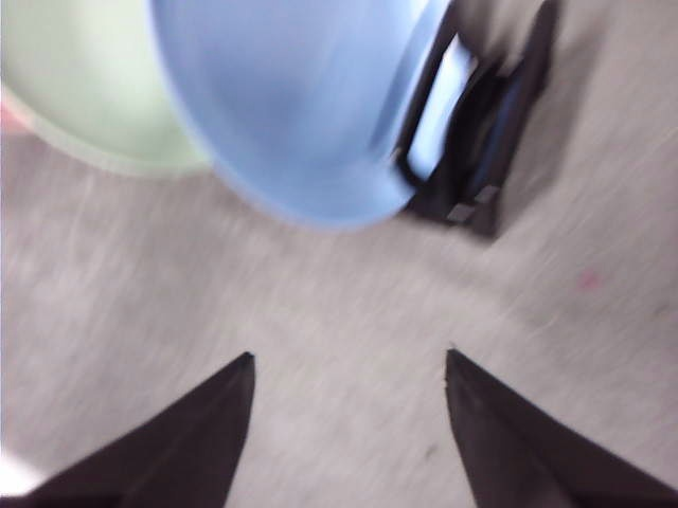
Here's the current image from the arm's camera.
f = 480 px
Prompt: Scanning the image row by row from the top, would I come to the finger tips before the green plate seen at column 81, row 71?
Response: No.

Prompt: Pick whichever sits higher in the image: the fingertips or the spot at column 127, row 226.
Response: The spot at column 127, row 226 is higher in the image.

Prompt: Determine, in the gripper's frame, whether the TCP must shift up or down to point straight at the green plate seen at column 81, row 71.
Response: It's up in the gripper's frame.

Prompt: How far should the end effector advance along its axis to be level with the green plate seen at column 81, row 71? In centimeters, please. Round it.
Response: 20 centimeters ahead.

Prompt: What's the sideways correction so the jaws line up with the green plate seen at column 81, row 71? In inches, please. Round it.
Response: Something like 6 inches to the left.

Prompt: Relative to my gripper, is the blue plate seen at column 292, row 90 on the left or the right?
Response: Going by the photo, left.

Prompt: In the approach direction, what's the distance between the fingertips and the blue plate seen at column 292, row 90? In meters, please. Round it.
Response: Estimated 0.17 meters.

